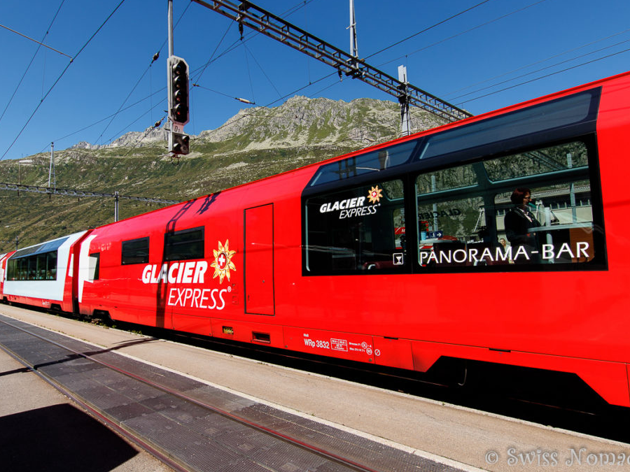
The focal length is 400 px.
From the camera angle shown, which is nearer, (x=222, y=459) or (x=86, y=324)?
(x=222, y=459)

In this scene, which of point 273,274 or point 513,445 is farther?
point 273,274

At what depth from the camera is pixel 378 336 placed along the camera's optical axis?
5.46 meters

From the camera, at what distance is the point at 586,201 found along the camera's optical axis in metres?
4.05

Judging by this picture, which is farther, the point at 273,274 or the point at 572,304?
the point at 273,274

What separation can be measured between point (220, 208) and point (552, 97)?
6354mm

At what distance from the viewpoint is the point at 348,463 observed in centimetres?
362

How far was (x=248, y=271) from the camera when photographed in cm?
771

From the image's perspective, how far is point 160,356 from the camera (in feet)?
27.7

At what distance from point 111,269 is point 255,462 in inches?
442

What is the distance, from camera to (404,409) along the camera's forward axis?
5029 millimetres

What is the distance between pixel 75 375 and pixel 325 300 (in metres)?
4.65

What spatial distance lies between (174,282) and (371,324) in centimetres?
604

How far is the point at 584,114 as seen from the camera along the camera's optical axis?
425cm

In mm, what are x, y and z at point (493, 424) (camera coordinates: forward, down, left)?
(4473, 2053, -1938)

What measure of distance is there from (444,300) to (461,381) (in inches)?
44.6

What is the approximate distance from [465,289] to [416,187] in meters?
1.48

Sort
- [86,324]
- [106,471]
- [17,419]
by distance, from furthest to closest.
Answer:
[86,324], [17,419], [106,471]

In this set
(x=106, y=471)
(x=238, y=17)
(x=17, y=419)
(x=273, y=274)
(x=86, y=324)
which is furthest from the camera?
(x=86, y=324)

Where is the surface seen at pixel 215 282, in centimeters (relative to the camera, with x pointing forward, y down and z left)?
(854, 99, 213)

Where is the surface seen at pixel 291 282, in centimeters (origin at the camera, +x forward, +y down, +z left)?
(681, 78, 40)

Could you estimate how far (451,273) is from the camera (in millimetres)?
4788

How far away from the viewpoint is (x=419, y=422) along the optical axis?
15.0 feet
